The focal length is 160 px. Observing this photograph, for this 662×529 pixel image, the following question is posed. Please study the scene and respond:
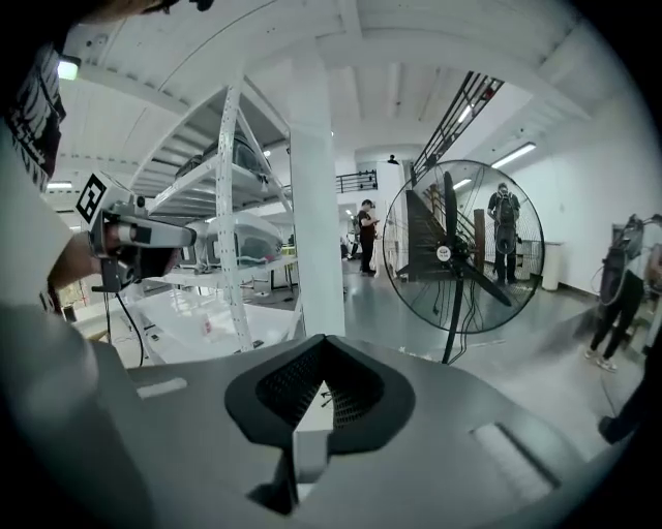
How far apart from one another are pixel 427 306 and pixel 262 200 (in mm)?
1262

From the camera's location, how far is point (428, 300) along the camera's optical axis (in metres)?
0.774

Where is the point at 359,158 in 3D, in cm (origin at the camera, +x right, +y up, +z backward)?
(122.1, 419.5, -563.5)

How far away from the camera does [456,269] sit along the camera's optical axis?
599mm

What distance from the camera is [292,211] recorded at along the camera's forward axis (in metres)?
0.895

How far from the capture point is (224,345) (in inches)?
27.11

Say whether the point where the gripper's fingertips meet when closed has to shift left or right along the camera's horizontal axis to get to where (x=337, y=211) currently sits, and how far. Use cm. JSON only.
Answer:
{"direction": "right", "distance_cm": 5.6}

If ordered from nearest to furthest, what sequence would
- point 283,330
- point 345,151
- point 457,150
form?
point 283,330 → point 457,150 → point 345,151

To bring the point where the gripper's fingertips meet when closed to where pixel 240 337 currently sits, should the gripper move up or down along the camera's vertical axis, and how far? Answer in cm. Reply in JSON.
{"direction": "down", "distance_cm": 22.5}

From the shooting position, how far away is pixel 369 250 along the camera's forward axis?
3.228 metres

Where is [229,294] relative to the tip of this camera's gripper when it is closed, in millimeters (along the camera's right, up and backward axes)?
(-330, -60, -362)

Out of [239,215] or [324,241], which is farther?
[324,241]

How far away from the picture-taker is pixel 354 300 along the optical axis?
2.189 m

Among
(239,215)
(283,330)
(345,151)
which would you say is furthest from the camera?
(345,151)

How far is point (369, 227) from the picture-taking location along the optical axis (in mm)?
3080

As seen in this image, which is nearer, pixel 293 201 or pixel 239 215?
pixel 239 215

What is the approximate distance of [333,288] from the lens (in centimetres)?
91.3

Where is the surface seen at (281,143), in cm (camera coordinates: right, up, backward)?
(-33.5, 83.7, -92.4)

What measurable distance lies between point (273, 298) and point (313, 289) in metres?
1.686

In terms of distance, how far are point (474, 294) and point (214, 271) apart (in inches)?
46.50

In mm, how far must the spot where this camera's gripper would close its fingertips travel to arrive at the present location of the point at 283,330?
907

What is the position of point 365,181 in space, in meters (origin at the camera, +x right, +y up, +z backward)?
(1.429, 3.169, -5.693)

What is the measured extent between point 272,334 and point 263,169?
34.85 inches

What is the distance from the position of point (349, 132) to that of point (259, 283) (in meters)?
6.077

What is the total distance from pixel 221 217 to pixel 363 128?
6647 mm

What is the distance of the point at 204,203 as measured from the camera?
2.691ft

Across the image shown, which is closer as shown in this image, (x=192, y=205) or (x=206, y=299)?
(x=192, y=205)
